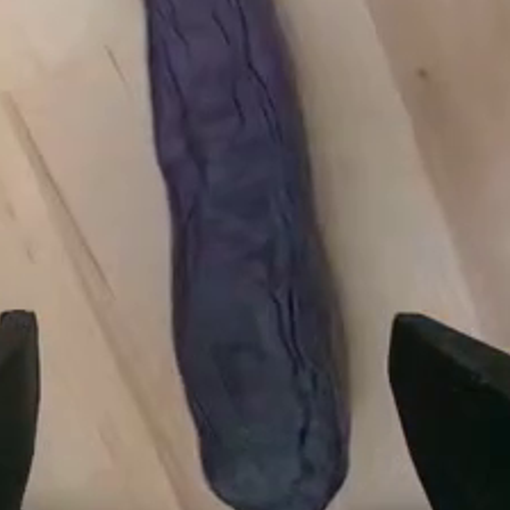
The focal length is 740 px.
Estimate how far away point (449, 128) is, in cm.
15.5
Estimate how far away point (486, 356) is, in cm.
8.8
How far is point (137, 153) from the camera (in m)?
0.183
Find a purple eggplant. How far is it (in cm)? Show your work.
Pixel: (244, 233)
Endpoints: (161, 169), (308, 151)
Apparent span = √((308 - 161)² + (169 - 151)²) = 148 px
True span ≈ 3.1 cm
Distance = focal length · true span / apparent span = 740 · 3.1 / 148 = 15.5 cm
